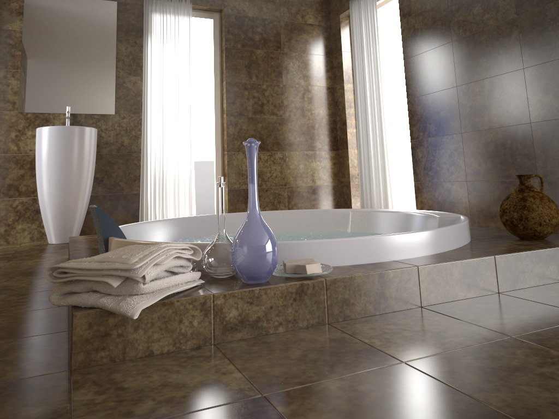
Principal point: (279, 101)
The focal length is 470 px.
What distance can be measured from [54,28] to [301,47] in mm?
2444

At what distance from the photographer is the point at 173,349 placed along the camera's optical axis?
3.81ft

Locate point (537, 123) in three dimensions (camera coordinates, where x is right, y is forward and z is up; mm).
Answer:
(1625, 2966, -142)

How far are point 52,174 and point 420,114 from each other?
298 cm

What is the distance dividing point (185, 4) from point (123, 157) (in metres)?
1.62

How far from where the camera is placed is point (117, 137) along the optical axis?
424cm

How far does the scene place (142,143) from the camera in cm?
428

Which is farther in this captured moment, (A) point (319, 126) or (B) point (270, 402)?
(A) point (319, 126)

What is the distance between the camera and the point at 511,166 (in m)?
3.13

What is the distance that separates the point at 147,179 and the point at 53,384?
10.9 ft

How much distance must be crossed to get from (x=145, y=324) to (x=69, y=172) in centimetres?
281

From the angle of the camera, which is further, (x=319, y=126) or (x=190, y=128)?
(x=319, y=126)

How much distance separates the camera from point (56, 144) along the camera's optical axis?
3.64m

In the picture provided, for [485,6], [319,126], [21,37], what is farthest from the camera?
[319,126]

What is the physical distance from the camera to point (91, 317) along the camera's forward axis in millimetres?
1103

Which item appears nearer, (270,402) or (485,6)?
(270,402)

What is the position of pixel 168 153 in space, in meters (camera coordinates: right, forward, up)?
(-1.03, 4.38, -0.49)

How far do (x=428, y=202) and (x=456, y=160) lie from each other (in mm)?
473

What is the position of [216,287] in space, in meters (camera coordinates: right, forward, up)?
(-0.17, 1.29, -0.51)

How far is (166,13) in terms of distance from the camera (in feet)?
15.1

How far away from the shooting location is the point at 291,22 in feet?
17.0

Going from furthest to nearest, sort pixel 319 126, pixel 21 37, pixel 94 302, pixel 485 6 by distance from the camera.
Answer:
pixel 319 126 > pixel 21 37 > pixel 485 6 > pixel 94 302

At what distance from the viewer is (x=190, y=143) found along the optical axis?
4.45m
